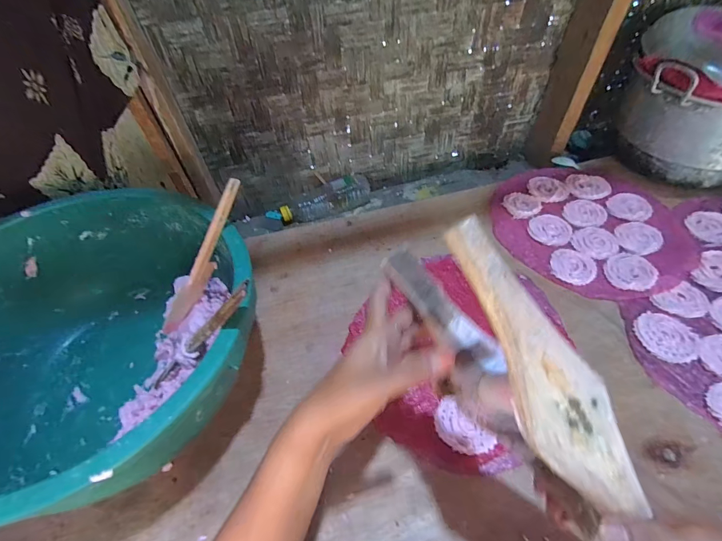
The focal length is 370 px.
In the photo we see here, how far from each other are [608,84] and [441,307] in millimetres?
926

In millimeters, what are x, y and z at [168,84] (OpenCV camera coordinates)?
(-357, -347, 680)

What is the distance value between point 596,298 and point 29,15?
91.0 cm

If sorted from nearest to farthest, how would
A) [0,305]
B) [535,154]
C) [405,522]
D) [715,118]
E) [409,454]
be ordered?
[405,522], [409,454], [0,305], [715,118], [535,154]

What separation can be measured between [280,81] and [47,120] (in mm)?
390

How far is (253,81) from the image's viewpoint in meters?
0.718

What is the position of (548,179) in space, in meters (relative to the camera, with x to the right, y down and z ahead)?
(0.414, -0.201, 0.807)

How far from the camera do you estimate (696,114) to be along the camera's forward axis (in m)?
0.642

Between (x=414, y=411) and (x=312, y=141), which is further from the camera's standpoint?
(x=312, y=141)

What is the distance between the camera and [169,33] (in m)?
0.625

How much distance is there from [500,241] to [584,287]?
0.166m

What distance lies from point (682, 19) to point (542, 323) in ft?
2.613

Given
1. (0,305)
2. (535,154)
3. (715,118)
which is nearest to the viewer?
(0,305)

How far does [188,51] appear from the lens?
651mm

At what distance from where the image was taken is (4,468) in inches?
18.47

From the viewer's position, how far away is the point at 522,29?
760 mm

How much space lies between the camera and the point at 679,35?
631 millimetres

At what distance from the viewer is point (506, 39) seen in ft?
2.522

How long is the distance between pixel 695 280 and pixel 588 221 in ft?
0.636

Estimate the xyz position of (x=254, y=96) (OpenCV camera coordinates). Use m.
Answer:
(-0.216, -0.353, 0.741)

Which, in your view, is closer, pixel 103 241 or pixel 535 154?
pixel 103 241

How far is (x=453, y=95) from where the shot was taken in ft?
2.754
